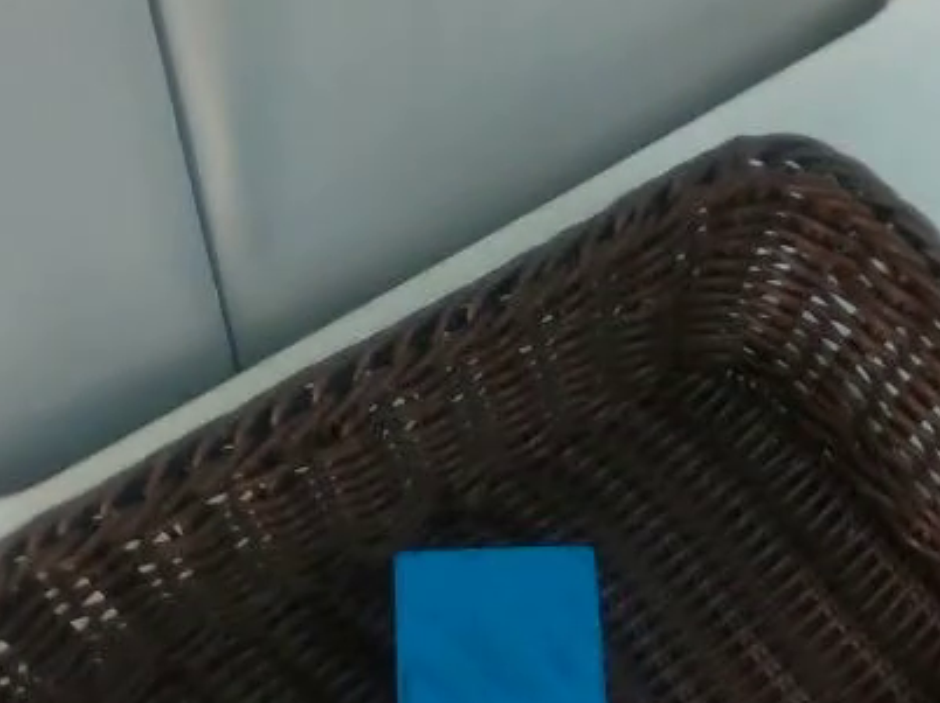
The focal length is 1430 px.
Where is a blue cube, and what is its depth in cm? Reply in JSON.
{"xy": [499, 627], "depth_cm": 34.1}
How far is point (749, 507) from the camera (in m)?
0.42
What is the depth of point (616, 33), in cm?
46.5
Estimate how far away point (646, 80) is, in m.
0.50
